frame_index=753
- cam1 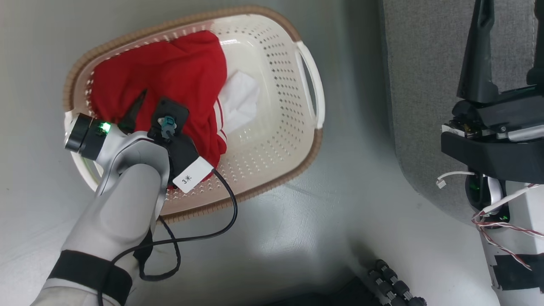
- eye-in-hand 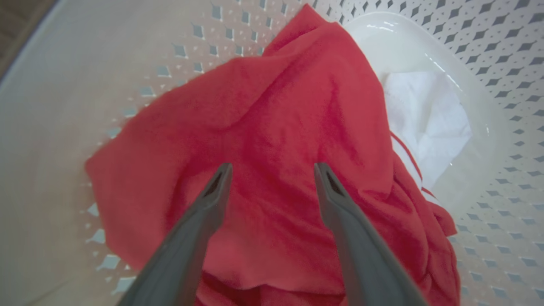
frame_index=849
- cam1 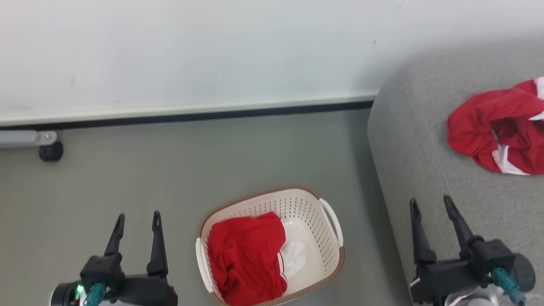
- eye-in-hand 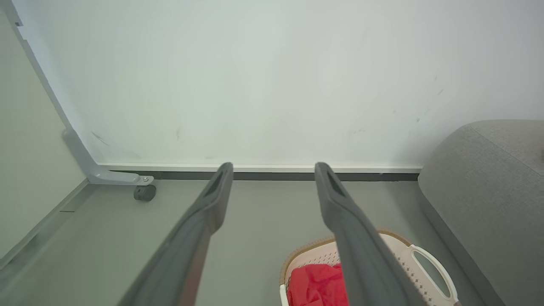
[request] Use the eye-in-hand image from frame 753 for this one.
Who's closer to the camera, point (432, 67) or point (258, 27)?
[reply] Point (258, 27)
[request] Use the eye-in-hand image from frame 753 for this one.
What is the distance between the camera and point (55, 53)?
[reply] 0.074 meters
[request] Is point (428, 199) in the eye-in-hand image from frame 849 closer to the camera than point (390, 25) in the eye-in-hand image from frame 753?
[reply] No
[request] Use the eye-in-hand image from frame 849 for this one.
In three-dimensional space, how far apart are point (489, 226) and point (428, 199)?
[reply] 0.165 meters
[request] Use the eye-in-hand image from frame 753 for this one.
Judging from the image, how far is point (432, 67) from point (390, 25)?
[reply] 0.052 meters
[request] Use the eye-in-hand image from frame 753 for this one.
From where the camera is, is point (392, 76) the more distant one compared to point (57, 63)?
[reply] Yes
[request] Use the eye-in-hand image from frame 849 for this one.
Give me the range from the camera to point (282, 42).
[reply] 0.500 meters
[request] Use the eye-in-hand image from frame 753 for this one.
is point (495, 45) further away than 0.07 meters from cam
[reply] Yes
